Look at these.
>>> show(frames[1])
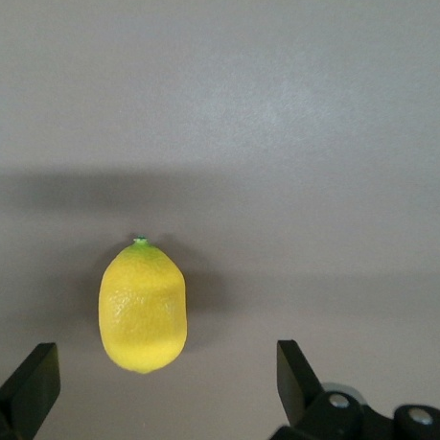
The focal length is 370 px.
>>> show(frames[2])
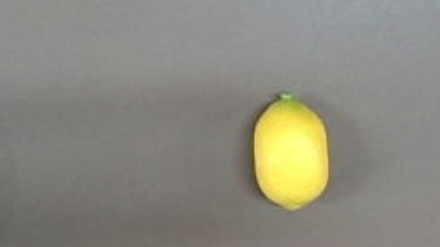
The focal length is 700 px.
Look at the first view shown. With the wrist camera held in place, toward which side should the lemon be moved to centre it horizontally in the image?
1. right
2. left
1. right
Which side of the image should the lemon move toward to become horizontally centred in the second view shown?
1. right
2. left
2. left
